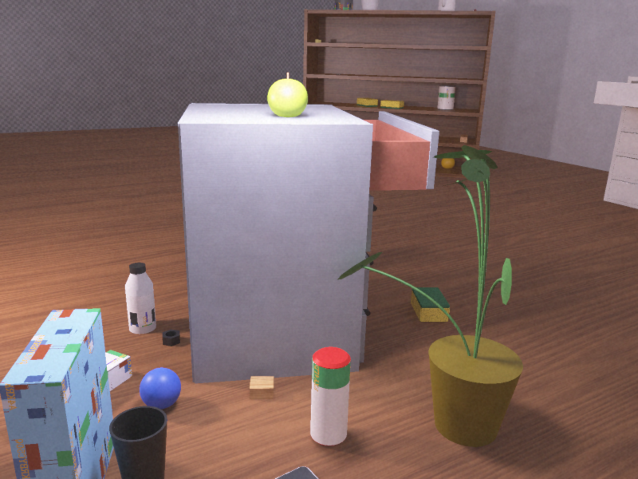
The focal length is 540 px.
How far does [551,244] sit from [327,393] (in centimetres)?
115.9

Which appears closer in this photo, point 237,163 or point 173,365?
point 237,163

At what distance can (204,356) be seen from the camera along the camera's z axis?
89.0 centimetres

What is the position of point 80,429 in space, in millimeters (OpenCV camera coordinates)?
(-266, 213, 602)

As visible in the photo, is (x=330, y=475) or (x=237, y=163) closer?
(x=330, y=475)

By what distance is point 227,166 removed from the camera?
79.6 cm

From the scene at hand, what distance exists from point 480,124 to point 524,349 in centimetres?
161.1

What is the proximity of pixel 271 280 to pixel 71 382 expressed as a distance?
0.359 m

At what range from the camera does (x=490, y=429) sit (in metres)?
0.762

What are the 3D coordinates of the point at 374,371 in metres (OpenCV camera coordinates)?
(0.098, 0.233, 0.952)

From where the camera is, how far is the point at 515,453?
0.762 metres

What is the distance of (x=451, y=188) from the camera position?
7.635 feet

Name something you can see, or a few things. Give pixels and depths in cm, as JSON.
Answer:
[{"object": "can", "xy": [329, 396], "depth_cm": 73.5}, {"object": "ball", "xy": [160, 388], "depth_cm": 80.7}, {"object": "nut", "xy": [171, 338], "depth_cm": 101.1}, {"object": "bottle", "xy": [139, 300], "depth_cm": 103.5}]

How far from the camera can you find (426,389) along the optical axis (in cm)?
90.4

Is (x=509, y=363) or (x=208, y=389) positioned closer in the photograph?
(x=509, y=363)

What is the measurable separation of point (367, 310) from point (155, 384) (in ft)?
1.380

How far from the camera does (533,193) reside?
226.9 cm

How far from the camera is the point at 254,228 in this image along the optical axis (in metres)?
0.834
